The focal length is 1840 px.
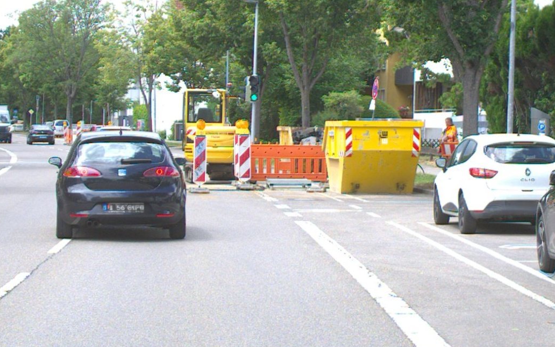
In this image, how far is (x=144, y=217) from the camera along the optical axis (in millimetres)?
23467

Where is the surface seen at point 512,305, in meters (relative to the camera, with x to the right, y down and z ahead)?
(2.04, 1.14, 16.02)

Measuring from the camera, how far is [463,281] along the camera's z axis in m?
18.7

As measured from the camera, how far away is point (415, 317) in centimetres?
1492

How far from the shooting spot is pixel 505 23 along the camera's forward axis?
4254cm

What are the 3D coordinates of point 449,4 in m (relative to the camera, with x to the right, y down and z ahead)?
(3.91, -3.82, 41.97)

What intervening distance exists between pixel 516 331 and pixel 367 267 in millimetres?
6135

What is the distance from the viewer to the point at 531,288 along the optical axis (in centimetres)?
1798

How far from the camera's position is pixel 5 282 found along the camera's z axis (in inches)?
707

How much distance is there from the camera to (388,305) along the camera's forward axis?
15978mm

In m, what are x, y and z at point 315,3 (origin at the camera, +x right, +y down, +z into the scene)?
(1.45, -6.43, 70.17)

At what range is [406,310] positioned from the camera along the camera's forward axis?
50.8 feet

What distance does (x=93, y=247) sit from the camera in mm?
23253
